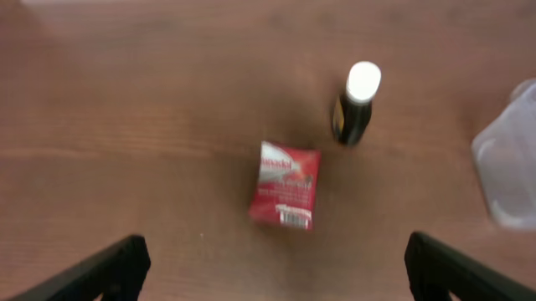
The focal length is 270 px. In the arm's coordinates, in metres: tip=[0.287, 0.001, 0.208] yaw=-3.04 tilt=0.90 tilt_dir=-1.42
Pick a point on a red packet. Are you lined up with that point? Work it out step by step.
Red packet: pixel (283, 201)
Where the gripper would land, going straight down: (280, 269)
Gap right in the picture: about 0.004 m
Gap up in the picture: about 0.065 m
Picture right, in the arm's axes = (cos(yaw), sin(yaw)) = (cos(-3.04), sin(-3.04)) = (-0.995, -0.101)
Picture up, in the arm's axes = (-sin(yaw), cos(yaw)) = (0.101, -0.995)
Move = gap right * picture right + gap up * picture up = 0.004 * (-0.995, -0.101) + 0.065 * (0.101, -0.995) = (0.003, -0.065) m
Goal = tip + move = (0.287, 0.001) + (0.003, -0.065) = (0.290, -0.064) m
Distance to move = sqrt(0.003^2 + (-0.065)^2) = 0.065 m
Lined up (within 0.02 m)? 0.065 >= 0.02, so no
